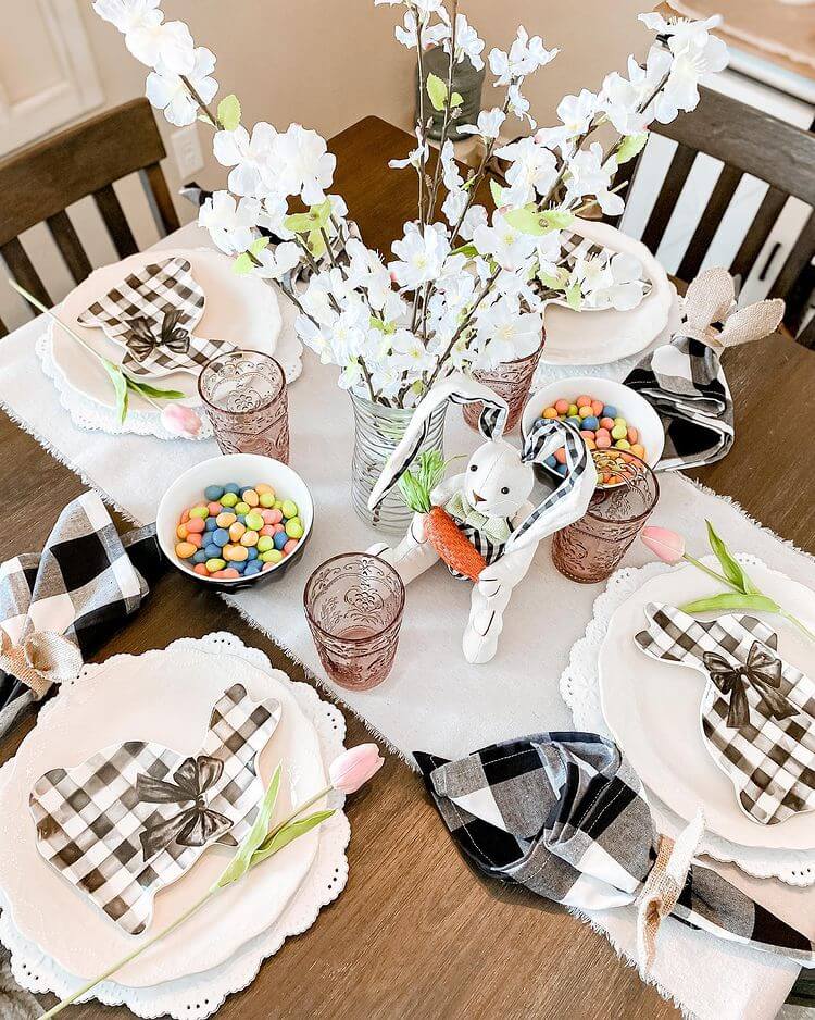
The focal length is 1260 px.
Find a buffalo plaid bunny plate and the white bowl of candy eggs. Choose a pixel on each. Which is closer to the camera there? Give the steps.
Buffalo plaid bunny plate: pixel (152, 808), depth ≈ 100.9 cm
White bowl of candy eggs: pixel (235, 520), depth ≈ 113.4 cm
Comparison: 100.9 < 113.4
Answer: buffalo plaid bunny plate
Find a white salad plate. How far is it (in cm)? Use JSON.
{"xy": [220, 320], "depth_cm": 133.4}
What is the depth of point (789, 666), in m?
1.093
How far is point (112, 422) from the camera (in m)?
1.250
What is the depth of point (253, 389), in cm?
120.5
